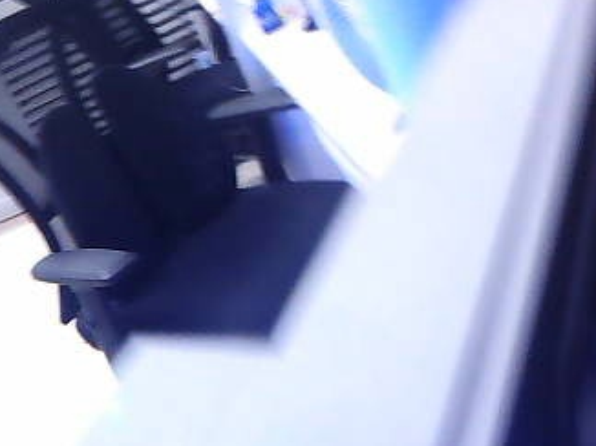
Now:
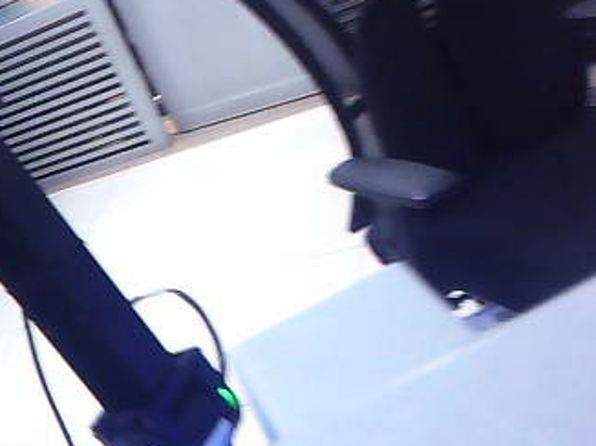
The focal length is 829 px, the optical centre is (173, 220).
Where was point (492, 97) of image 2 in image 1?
[163, 189]
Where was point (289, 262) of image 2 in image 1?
[19, 371]
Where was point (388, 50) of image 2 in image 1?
[69, 157]
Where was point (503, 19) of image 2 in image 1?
[161, 123]
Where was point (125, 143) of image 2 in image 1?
out of view
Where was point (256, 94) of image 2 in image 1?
out of view
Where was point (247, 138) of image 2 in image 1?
out of view
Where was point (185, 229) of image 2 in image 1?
out of view
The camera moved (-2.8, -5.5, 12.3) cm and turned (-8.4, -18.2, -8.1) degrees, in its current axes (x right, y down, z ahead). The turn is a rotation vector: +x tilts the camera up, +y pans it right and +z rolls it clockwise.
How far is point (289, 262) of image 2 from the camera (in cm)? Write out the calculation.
Match in image 1: (19, 371)
Lens distortion: small
Corrected for the turn = (19, 371) rotated by (8.4, 18.2, 8.1) degrees = (274, 242)
Shift in y = 242 − 262 = -20 px
Pixels from centre = 242 − 220 = 22 px
Depth = (focal length × move down − pixels from centre × move ahead) / shift = (829 × (-5.5) − 22 × 12.3) / (-20) = (-4559.5 − 270.6) / (-20) = -4830.1 / (-20) = 241.5 cm
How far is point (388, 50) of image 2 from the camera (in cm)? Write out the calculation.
Match in image 1: (69, 157)
Lens distortion: small
Corrected for the turn = (69, 157) rotated by (8.4, 18.2, 8.1) degrees = (355, 35)
Shift in x = 355 − 388 = -33 px
Pixels from centre = 355 − 173 = 182 px
Depth = (focal length × move right − pixels from centre × move ahead) / shift = (829 × (-2.8) − 182 × 12.3) / (-33) = (-2321.2 − 2238.6) / (-33) = -4559.8 / (-33) = 138.2 cm
